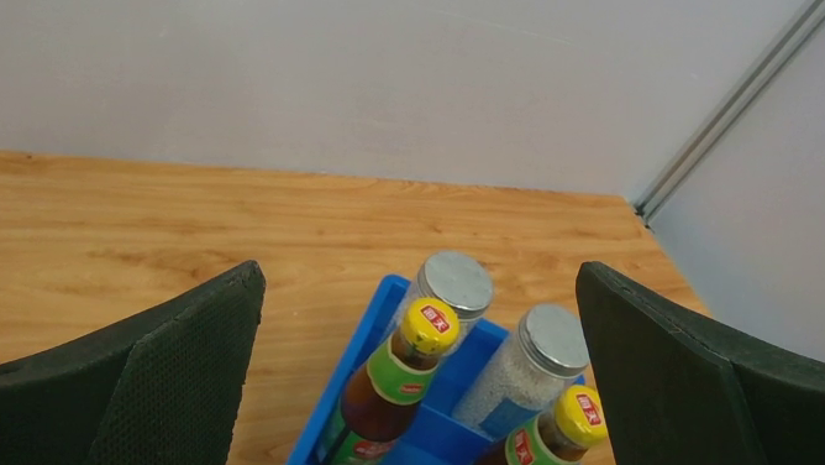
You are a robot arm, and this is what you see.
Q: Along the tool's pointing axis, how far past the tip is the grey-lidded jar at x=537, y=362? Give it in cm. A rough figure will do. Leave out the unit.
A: 8
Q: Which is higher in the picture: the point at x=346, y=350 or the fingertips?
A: the fingertips
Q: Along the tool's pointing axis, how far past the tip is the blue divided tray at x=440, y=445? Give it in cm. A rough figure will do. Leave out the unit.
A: 5
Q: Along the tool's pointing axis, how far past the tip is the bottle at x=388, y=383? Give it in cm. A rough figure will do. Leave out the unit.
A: 4
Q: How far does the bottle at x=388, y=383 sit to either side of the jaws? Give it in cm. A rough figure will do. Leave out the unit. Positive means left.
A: +2
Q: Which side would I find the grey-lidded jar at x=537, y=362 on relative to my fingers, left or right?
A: right
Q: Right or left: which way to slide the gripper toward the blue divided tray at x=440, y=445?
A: right
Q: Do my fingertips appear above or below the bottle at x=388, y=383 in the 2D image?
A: above
